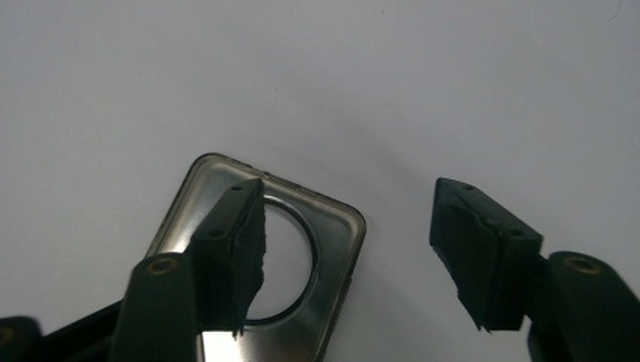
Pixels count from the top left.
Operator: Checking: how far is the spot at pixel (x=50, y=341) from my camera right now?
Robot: Seen from the camera, the spot at pixel (x=50, y=341) lies at a depth of 58 millimetres.
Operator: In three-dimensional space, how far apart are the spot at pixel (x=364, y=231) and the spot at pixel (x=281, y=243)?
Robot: The vector from the spot at pixel (x=364, y=231) to the spot at pixel (x=281, y=243) has a length of 38 millimetres.
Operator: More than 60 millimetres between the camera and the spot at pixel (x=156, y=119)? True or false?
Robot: True
